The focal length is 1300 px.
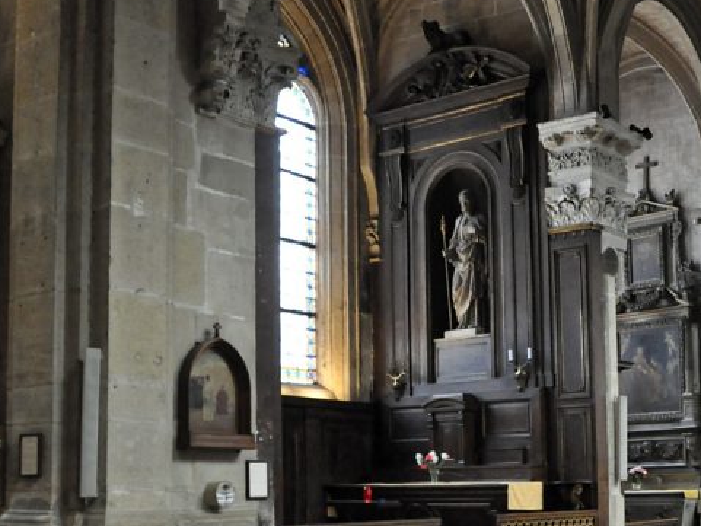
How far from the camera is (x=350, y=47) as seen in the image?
1820cm

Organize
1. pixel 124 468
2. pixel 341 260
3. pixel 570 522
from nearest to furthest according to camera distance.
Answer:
pixel 124 468
pixel 570 522
pixel 341 260

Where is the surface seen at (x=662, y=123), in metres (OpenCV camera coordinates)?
(4.96, -2.23, 20.49)

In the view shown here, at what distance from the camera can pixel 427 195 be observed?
17.6 metres

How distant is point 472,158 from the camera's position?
56.1 ft

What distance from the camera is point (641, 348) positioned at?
1998cm

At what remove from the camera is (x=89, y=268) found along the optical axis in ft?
31.0

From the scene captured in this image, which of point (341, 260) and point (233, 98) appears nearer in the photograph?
point (233, 98)

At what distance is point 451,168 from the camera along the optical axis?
56.9 ft

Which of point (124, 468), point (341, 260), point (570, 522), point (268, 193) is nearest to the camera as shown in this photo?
point (124, 468)

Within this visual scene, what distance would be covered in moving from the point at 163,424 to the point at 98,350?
30.3 inches

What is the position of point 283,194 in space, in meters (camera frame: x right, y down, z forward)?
(-0.89, -0.92, 17.46)

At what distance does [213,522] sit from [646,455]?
11.4m

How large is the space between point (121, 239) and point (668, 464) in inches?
484

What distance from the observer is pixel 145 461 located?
30.8 ft

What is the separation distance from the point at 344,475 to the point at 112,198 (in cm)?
826

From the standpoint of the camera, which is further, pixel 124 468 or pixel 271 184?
pixel 271 184

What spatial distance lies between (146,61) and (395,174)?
8.26 meters

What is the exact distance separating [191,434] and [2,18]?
3.79m

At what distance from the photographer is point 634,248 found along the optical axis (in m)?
20.5

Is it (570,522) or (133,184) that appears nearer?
(133,184)

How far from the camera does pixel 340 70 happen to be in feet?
59.3

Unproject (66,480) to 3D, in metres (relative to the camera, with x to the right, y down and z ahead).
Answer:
(-1.99, 1.53, 9.27)
